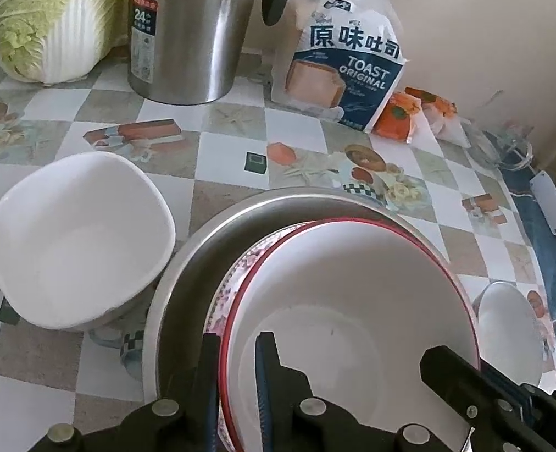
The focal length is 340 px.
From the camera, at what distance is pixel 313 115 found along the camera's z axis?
0.385 metres

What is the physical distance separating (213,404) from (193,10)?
311 mm

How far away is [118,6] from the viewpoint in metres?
0.276

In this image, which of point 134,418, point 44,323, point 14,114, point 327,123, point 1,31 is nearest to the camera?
point 134,418

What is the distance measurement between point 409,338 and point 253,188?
0.627 ft

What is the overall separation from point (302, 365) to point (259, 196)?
110 millimetres

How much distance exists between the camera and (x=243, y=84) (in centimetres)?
39.0

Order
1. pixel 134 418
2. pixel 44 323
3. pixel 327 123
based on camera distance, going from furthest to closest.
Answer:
pixel 327 123
pixel 44 323
pixel 134 418

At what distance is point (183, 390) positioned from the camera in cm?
8.4

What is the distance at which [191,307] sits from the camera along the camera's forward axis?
0.168 metres

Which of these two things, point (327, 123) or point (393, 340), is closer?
point (393, 340)

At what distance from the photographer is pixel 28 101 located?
0.282 meters

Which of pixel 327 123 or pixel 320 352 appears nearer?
pixel 320 352

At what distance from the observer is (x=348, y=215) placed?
9.40 inches

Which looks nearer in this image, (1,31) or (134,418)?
(134,418)

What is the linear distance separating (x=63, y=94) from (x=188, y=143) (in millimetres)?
166

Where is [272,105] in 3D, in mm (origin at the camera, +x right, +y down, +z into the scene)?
(-4, -141, 379)

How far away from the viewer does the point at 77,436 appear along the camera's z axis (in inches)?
2.28

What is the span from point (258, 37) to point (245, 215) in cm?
34.7

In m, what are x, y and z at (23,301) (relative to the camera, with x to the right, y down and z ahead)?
(-0.134, 0.038, 0.139)

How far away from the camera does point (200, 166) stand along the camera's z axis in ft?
0.971

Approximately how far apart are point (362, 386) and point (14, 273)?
0.206 meters

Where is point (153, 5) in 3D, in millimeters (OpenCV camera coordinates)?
(-105, -206, 247)
